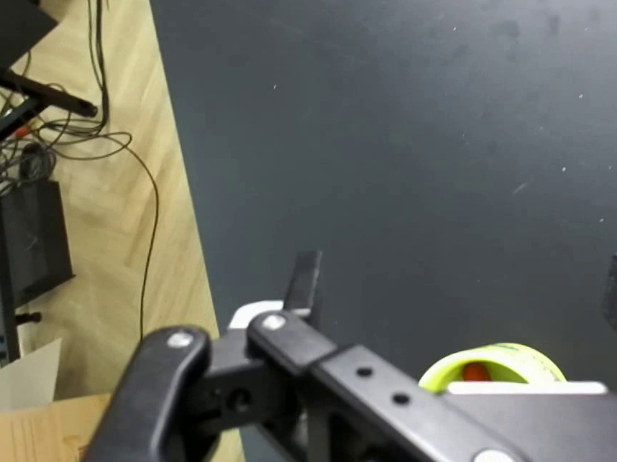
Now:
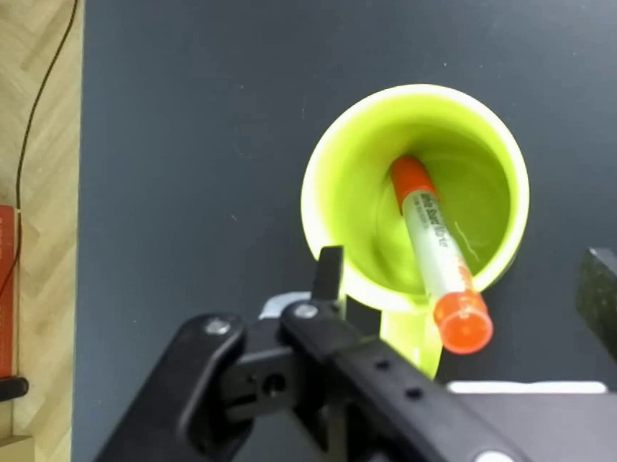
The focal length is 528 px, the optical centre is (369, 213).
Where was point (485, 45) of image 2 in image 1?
[503, 259]
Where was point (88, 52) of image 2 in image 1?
[219, 316]
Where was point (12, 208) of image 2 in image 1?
hidden
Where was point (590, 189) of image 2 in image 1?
[613, 355]
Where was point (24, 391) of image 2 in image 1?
out of view
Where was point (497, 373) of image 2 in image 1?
out of view
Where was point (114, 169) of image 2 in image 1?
hidden
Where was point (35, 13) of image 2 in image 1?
[127, 216]
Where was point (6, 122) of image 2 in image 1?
[122, 313]
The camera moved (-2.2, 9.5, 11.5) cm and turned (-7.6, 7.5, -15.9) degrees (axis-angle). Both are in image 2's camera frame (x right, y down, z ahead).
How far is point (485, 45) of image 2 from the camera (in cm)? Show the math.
Same point in image 1: (503, 259)
Lens distortion: small
Corrected for the turn = (503, 259) rotated by (7.6, -7.5, 15.9) degrees = (424, 214)
Shift in y = 214 - 45 = 169 px
Pixels from centre = 214 - 213 = 1 px
Depth = (focal length · move down - pixels from centre · move ahead) / shift = (528 · 9.5 - 1 · 11.5) / 169 = (5016 - 11.5) / 169 = 5004.5 / 169 = 29.6 cm
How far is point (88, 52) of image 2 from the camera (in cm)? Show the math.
Same point in image 1: (219, 316)
Lens distortion: small
Corrected for the turn = (219, 316) rotated by (7.6, -7.5, 15.9) degrees = (130, 193)
Shift in y = 193 - 52 = 141 px
Pixels from centre = 193 - 213 = -20 px
Depth = (focal length · move down - pixels from centre · move ahead) / shift = (528 · 9.5 - (-20) · 11.5) / 141 = (5016 - (-230)) / 141 = 5246 / 141 = 37.2 cm
